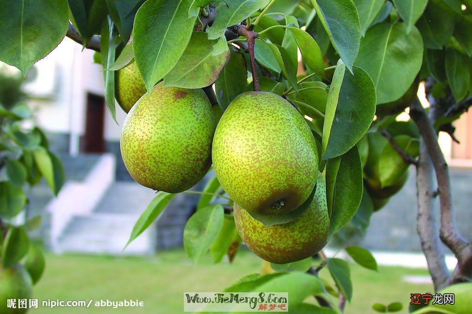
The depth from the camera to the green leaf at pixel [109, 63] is five hundred ninety-nine millimetres.
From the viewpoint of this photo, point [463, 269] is seven hundred forty-six millimetres away.
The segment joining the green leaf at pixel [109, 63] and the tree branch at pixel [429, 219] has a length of four hundred fifty-four millimetres.
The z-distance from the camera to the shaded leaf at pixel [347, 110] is five hundred forty-three millimetres.
